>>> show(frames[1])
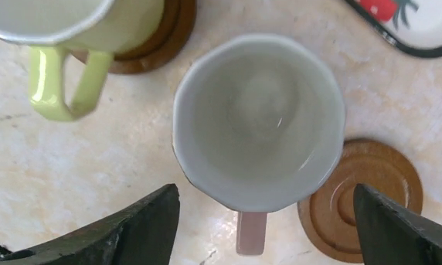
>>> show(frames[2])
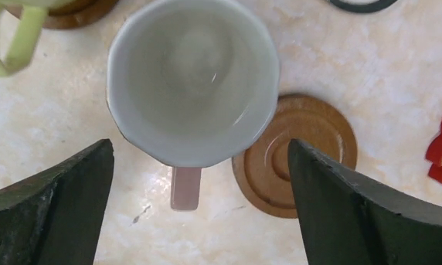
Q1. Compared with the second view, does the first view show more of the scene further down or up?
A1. Up

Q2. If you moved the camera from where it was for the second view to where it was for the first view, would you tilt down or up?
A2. Up

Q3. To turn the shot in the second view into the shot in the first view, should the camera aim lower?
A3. No

